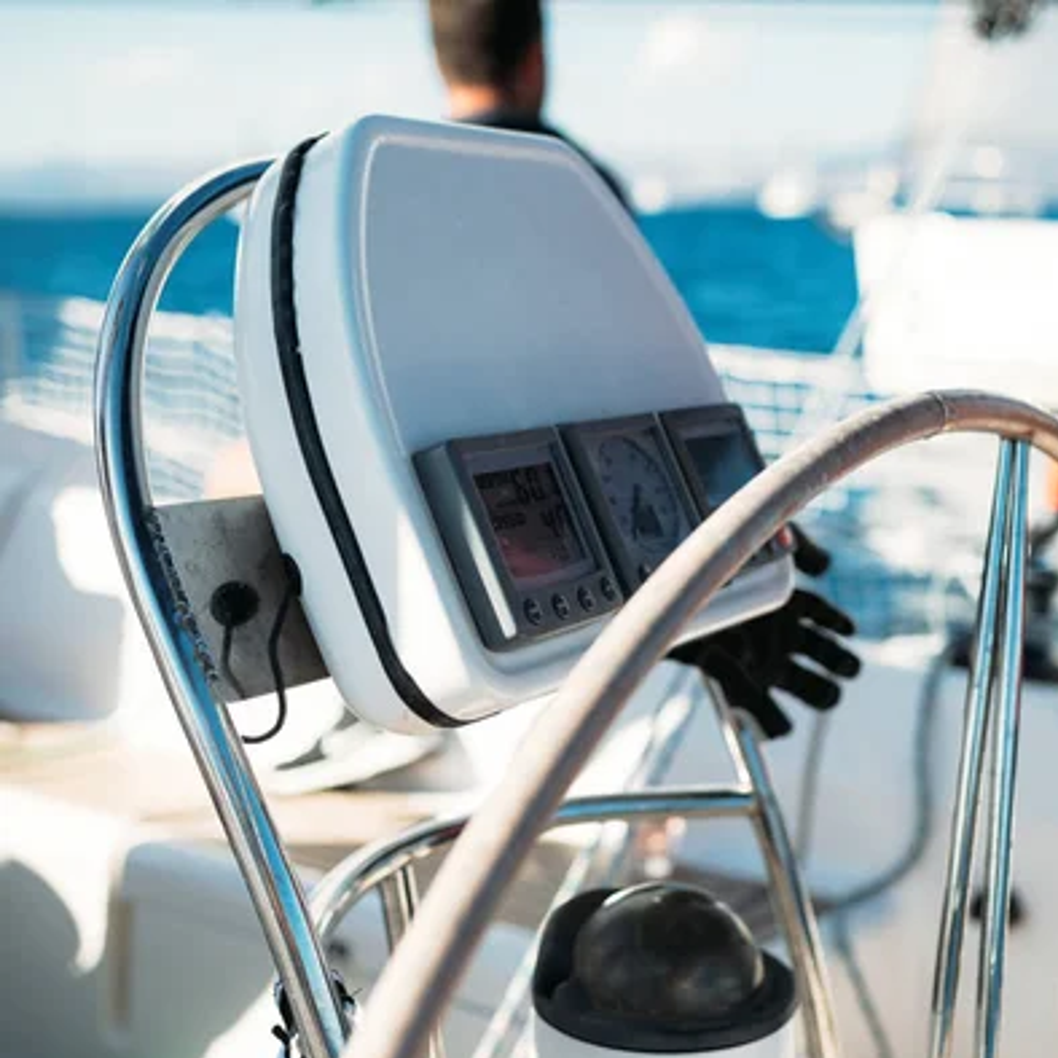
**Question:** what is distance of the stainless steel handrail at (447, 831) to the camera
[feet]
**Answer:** Roughly 5.5 feet

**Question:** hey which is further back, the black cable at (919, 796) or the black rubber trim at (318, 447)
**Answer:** The black cable

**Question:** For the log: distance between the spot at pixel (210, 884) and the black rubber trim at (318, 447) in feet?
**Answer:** Roughly 3.7 feet

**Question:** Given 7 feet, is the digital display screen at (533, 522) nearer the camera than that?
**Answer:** Yes

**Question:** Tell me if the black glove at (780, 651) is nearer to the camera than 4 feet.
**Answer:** No

